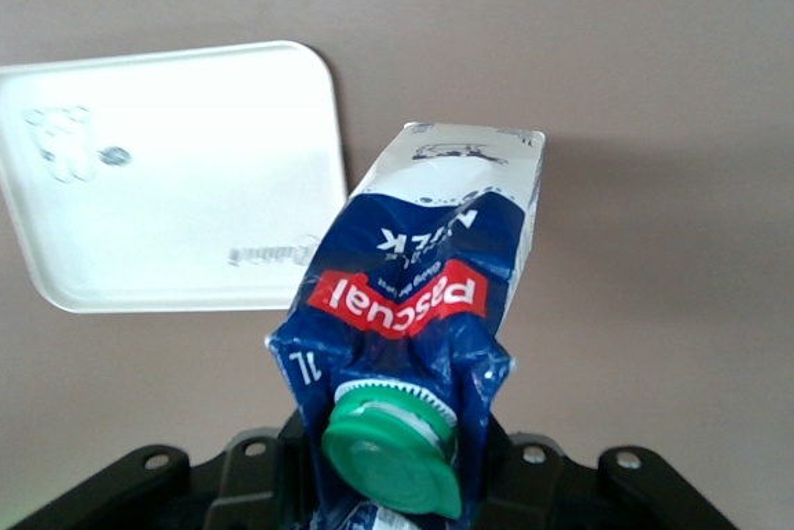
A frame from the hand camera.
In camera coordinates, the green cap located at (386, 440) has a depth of 11.2 cm.
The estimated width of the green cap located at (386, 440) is 2.9 cm.
